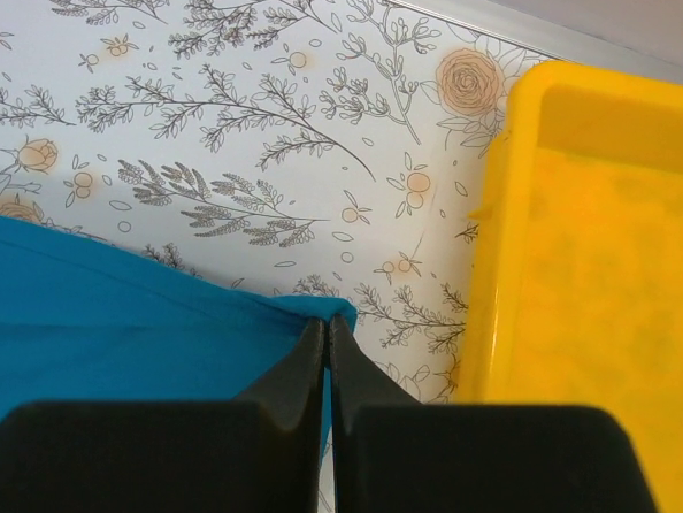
Query: What distance is pixel (461,113) from the camera at? Report lengths in inches. Round it.
Result: 10 inches from the camera.
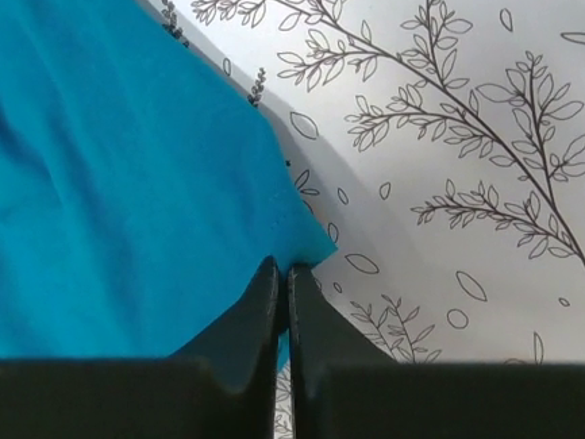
Query: What distance is pixel (372,211) from the camera at? Report lengths in inches. Round it.
Result: 6 inches from the camera.
